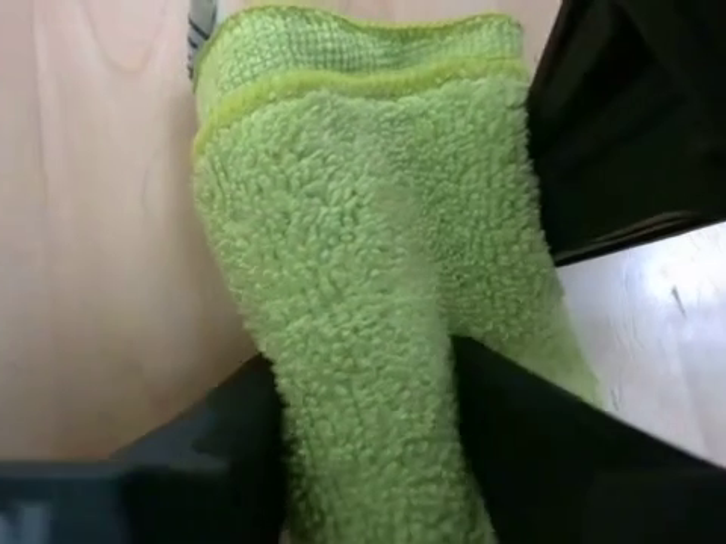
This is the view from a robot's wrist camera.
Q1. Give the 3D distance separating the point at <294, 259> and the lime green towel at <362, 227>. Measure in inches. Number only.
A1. 0.6

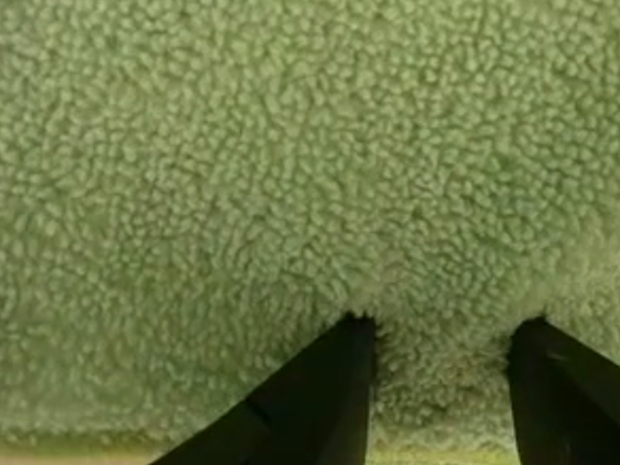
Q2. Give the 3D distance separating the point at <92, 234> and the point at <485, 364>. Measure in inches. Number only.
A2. 2.4

